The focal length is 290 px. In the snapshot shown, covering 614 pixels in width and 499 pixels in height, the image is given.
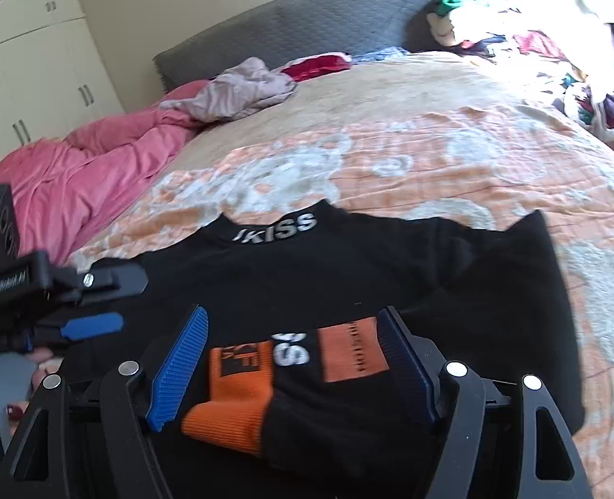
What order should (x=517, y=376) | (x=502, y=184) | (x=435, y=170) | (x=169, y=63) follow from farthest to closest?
(x=169, y=63)
(x=435, y=170)
(x=502, y=184)
(x=517, y=376)

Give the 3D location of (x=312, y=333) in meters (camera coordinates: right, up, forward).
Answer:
(0.005, -0.062, 0.207)

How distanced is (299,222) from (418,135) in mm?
290

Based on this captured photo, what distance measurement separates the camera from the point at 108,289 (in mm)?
136

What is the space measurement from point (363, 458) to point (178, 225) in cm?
41.9

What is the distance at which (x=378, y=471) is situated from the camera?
0.12m

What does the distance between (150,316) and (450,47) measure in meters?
1.86

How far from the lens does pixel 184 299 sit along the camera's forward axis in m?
0.28

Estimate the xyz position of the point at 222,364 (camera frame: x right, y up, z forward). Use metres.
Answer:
(-0.060, -0.084, 0.192)

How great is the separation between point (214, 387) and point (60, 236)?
65.2 centimetres

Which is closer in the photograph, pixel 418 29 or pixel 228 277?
pixel 228 277

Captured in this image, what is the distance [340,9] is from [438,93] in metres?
1.42

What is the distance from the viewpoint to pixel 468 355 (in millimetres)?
146

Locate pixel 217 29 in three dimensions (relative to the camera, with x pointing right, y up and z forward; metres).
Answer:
(-0.658, 1.668, 1.639)

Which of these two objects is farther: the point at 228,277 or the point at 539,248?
the point at 228,277

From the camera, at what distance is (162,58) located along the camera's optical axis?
1.78 metres

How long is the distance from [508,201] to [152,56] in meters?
2.87

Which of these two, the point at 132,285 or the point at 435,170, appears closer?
the point at 132,285

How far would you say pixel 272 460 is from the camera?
13.3 centimetres

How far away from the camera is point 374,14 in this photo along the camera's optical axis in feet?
4.50

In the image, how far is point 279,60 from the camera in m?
1.69

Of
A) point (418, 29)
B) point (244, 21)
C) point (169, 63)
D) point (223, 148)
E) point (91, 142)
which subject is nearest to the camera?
point (223, 148)

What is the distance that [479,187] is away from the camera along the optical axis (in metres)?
0.28
